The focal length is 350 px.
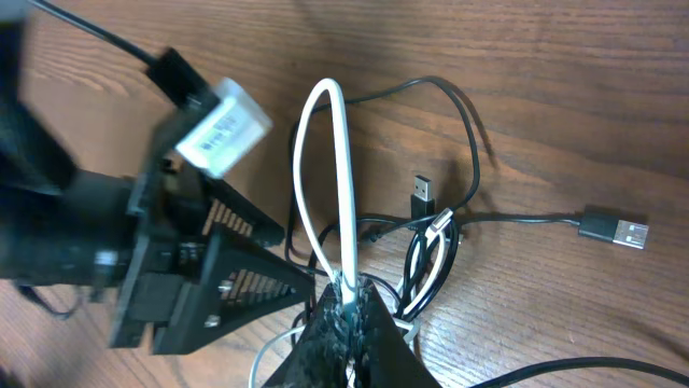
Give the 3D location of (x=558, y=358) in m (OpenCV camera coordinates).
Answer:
(0.119, 0.091, 0.189)

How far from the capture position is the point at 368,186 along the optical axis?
25.6 cm

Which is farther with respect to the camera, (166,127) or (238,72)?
(238,72)

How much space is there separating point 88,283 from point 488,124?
0.780ft

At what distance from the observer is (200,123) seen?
15.9cm

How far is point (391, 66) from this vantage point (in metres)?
0.263

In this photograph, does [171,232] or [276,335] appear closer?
[171,232]

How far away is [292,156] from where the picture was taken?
291 mm

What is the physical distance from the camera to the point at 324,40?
11.65 inches

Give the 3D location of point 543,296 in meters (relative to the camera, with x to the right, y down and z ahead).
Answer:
(0.115, 0.059, 0.197)

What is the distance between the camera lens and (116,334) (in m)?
0.150

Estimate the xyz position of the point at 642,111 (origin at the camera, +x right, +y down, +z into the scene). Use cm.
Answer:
(16.6, -4.4, 19.0)

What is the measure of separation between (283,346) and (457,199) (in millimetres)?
169

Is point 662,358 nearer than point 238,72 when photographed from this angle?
Yes

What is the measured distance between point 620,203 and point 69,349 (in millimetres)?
524

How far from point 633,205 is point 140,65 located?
483 millimetres

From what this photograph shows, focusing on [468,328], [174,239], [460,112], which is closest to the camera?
[174,239]

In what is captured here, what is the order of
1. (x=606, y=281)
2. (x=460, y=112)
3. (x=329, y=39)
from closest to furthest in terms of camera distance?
(x=606, y=281)
(x=460, y=112)
(x=329, y=39)

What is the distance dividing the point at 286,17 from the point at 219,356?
304 millimetres

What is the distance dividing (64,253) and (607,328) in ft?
0.873

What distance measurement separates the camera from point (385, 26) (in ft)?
0.891

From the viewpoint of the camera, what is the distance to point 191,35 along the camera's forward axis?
1.242 feet

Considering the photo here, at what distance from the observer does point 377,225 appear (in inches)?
9.79
